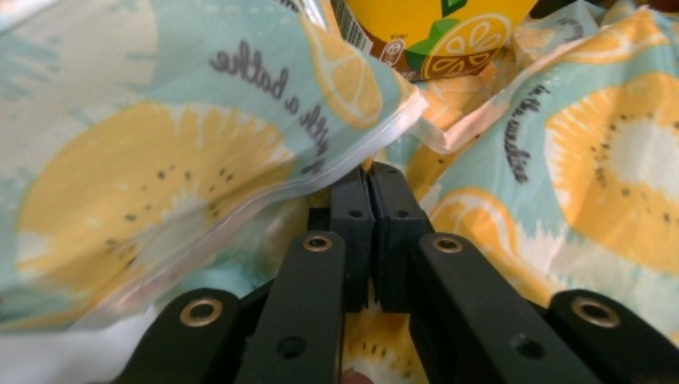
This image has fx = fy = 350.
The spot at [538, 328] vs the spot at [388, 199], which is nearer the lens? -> the spot at [538, 328]
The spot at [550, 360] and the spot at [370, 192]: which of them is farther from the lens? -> the spot at [370, 192]
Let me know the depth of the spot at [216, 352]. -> 5.1cm
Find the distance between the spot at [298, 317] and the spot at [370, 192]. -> 5.2cm
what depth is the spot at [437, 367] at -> 6.9cm
